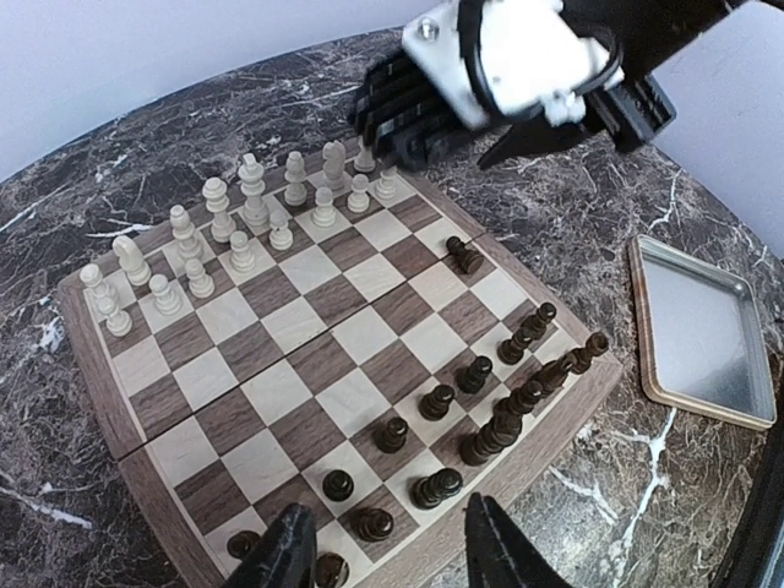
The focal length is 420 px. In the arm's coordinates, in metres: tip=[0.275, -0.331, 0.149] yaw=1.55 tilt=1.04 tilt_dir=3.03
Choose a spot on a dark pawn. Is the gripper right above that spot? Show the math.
Dark pawn: at (434, 404)
Going straight down, the gripper lands at: (359, 537)
Error right in the image ≈ 0.037 m
Error up in the image ≈ 0.066 m
Image right, in the arm's axes = (cos(yaw), sin(yaw)) = (cos(1.55), sin(1.55)) = (0.021, 1.000)
Image up, in the arm's axes = (-sin(yaw), cos(yaw)) = (-1.000, 0.021)
Move = error right · image right + error up · image up = 0.037 · (0.021, 1.000) + 0.066 · (-1.000, 0.021) = (-0.065, 0.038) m
Goal = tip + move = (0.275, -0.331) + (-0.065, 0.038) = (0.210, -0.293) m
Length of the move = √((-0.065)² + 0.038²) = 0.075 m
Lined up (within 0.02 m)? 0.075 ≥ 0.02, so no
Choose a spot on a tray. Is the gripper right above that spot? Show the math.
Tray: at (703, 360)
Going straight down, the gripper lands at: (359, 537)
Error right in the image ≈ 0.303 m
Error up in the image ≈ 0.112 m
Image right, in the arm's axes = (cos(yaw), sin(yaw)) = (cos(1.55), sin(1.55)) = (0.021, 1.000)
Image up, in the arm's axes = (-sin(yaw), cos(yaw)) = (-1.000, 0.021)
Move = error right · image right + error up · image up = 0.303 · (0.021, 1.000) + 0.112 · (-1.000, 0.021) = (-0.106, 0.305) m
Goal = tip + move = (0.275, -0.331) + (-0.106, 0.305) = (0.169, -0.026) m
Length of the move = √((-0.106)² + 0.305²) = 0.323 m
Lined up (within 0.02 m)? 0.323 ≥ 0.02, so no
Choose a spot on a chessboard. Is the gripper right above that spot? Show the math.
Chessboard: at (233, 398)
Going straight down, the gripper lands at: (359, 537)
Error right in the image ≈ -0.069 m
Error up in the image ≈ 0.070 m
Image right, in the arm's axes = (cos(yaw), sin(yaw)) = (cos(1.55), sin(1.55)) = (0.021, 1.000)
Image up, in the arm's axes = (-sin(yaw), cos(yaw)) = (-1.000, 0.021)
Move = error right · image right + error up · image up = -0.069 · (0.021, 1.000) + 0.070 · (-1.000, 0.021) = (-0.071, -0.068) m
Goal = tip + move = (0.275, -0.331) + (-0.071, -0.068) = (0.204, -0.399) m
Length of the move = √((-0.071)² + (-0.068)²) = 0.098 m
Lined up (within 0.02 m)? 0.098 ≥ 0.02, so no
